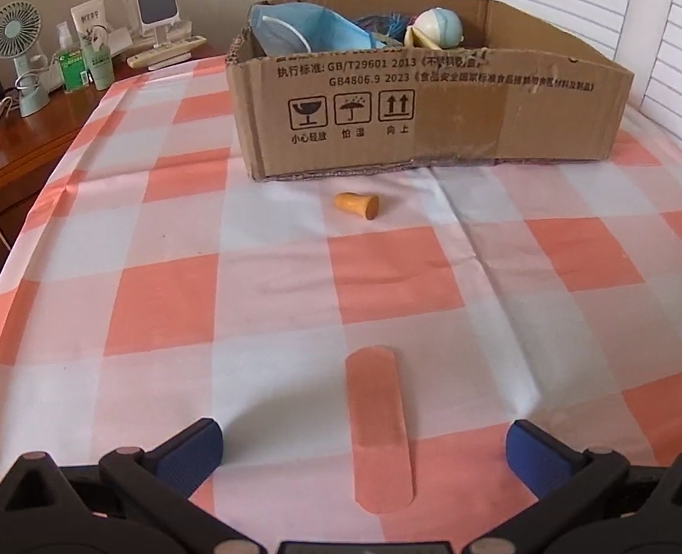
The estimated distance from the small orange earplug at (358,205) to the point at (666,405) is 180 millimetres.
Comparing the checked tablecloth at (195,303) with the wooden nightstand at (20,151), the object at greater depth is the wooden nightstand.
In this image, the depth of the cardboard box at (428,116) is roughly 234 millimetres.
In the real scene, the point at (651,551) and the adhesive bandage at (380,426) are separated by 111 millimetres, point to point.
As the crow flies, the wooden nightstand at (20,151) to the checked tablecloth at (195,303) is 508 millimetres.
